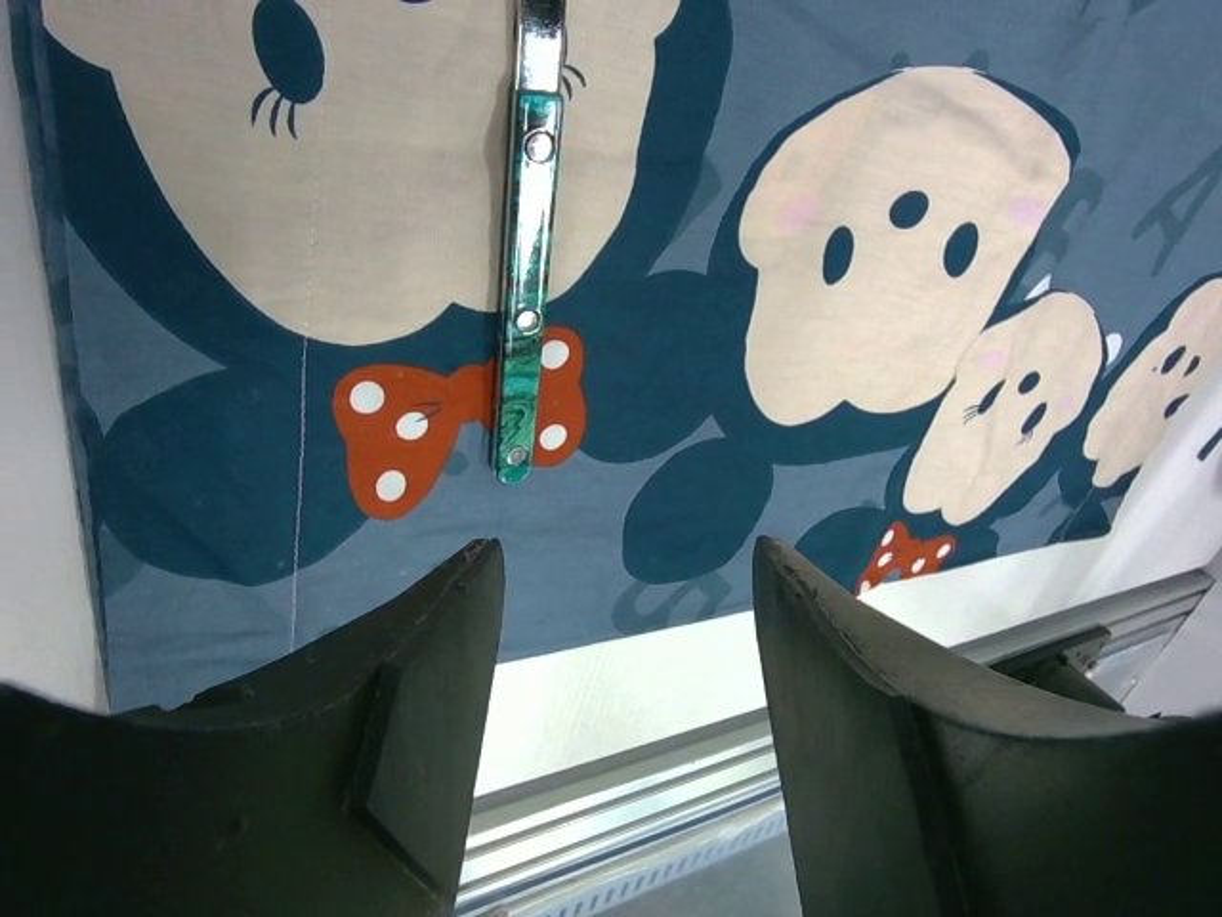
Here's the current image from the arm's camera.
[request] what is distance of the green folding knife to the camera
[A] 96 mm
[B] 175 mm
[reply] B
